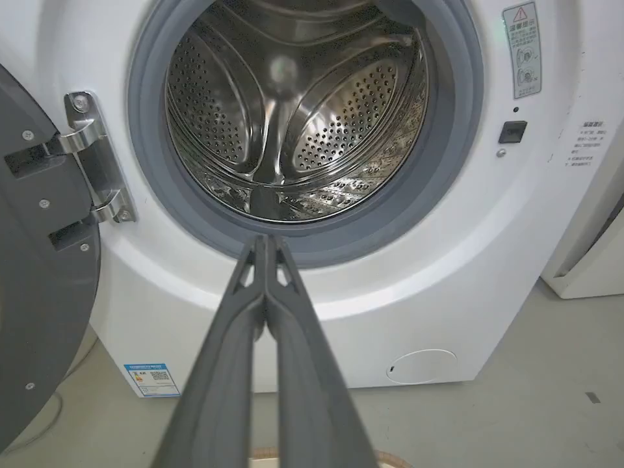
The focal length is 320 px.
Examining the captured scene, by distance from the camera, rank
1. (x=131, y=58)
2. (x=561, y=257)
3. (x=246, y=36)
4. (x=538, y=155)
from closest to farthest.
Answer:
1. (x=131, y=58)
2. (x=538, y=155)
3. (x=246, y=36)
4. (x=561, y=257)

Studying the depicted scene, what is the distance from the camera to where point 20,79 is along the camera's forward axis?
0.742 ft

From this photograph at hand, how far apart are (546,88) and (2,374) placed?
0.569 m

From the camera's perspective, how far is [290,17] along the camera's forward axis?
0.547 m

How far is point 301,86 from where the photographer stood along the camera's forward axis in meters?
0.627

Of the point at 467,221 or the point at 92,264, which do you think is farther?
the point at 467,221

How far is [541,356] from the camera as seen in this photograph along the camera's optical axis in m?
0.692

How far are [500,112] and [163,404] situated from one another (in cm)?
67.9

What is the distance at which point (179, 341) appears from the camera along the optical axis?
0.454 m

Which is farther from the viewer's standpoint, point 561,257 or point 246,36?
point 561,257

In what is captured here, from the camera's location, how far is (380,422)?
1.890 ft

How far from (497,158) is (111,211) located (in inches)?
15.92

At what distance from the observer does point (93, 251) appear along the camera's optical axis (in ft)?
0.947

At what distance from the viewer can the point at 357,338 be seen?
1.614 ft

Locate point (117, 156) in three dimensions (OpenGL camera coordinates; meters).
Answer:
(-0.197, 0.078, -0.300)

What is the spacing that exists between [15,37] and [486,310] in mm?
604

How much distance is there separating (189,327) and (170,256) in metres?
0.118

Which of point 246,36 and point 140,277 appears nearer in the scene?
point 140,277

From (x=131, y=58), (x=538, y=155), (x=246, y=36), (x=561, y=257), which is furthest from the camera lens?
(x=561, y=257)

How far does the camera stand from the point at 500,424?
1.915 feet

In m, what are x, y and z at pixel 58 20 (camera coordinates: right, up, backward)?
(-0.199, 0.170, -0.219)

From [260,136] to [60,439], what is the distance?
67.5cm

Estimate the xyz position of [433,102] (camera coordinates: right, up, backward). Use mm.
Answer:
(127, 139, -350)
